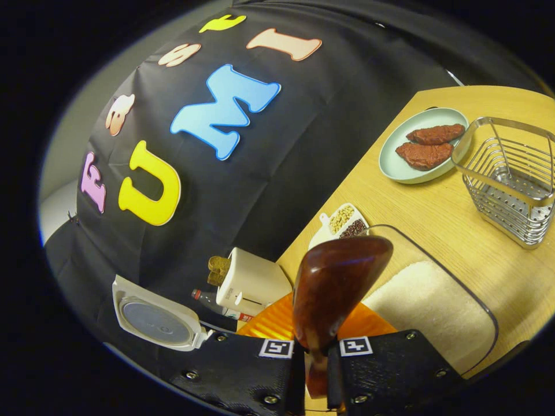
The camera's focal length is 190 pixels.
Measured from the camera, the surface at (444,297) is 109 mm away.
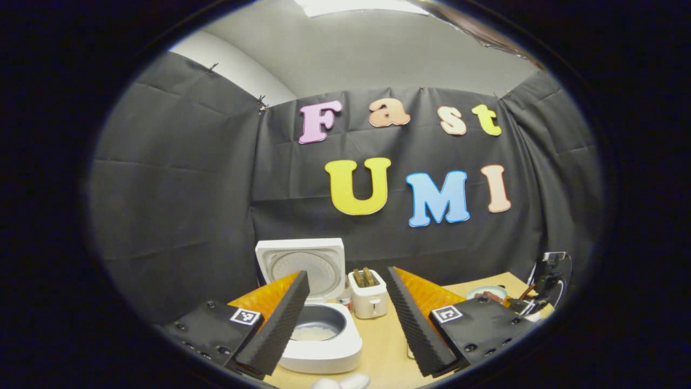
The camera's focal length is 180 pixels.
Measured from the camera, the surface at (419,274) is 823 mm away.
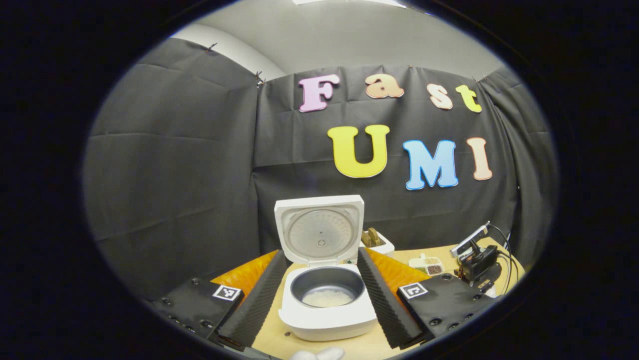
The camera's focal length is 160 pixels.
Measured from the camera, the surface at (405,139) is 803 mm away.
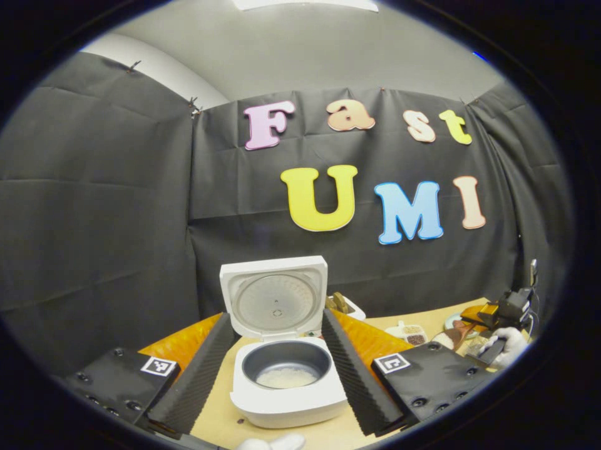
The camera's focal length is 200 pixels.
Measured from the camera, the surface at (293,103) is 971 mm away.
